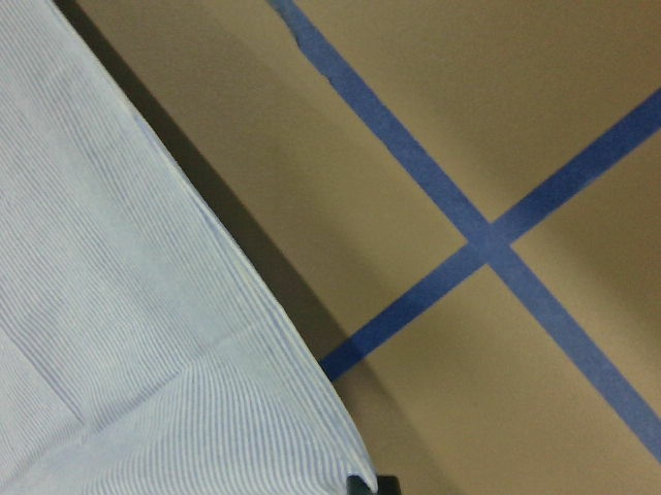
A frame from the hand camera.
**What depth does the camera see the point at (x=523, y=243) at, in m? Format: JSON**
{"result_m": 0.168}

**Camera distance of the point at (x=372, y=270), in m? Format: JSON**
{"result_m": 0.185}

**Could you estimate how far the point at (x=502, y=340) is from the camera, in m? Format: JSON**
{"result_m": 0.175}

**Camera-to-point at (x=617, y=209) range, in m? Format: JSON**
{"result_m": 0.158}

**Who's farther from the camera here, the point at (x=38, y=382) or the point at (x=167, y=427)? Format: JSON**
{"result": "point at (x=38, y=382)"}

